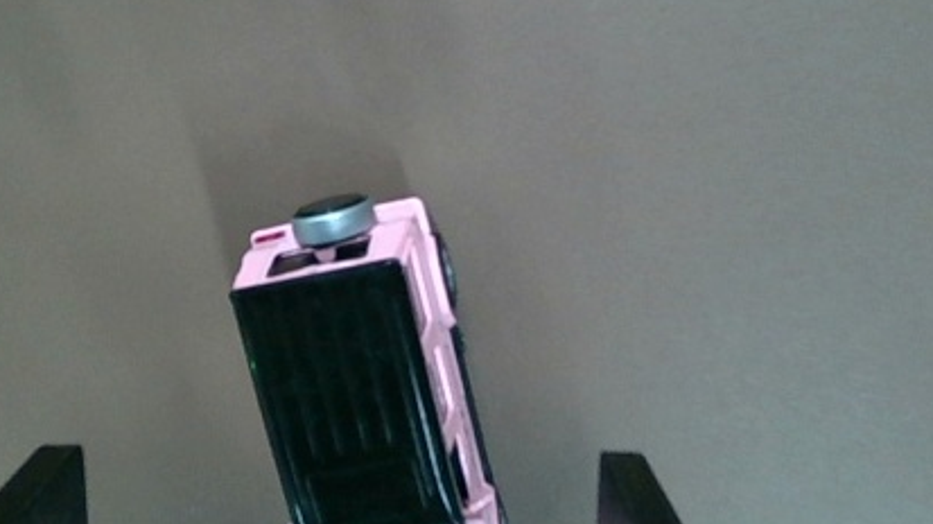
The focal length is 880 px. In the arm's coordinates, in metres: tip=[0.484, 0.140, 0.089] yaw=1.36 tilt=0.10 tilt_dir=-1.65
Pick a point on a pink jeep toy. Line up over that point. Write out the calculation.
Pink jeep toy: at (344, 294)
Where the gripper would land: (371, 401)
Gap right in the image ≈ -0.005 m
Gap up in the image ≈ 0.024 m
Image right, in the arm's axes = (cos(yaw), sin(yaw)) = (cos(1.36), sin(1.36)) = (0.209, 0.978)
Image up, in the arm's axes = (-sin(yaw), cos(yaw)) = (-0.978, 0.209)
Move = gap right × image right + gap up × image up = -0.005 × (0.209, 0.978) + 0.024 × (-0.978, 0.209) = (-0.025, 0.000) m
Goal = tip + move = (0.484, 0.140) + (-0.025, 0.000) = (0.459, 0.140) m
Length of the move = √((-0.025)² + 0.000²) = 0.025 m
Lined up to begin with (within 0.02 m)? 0.025 ≥ 0.02, so no
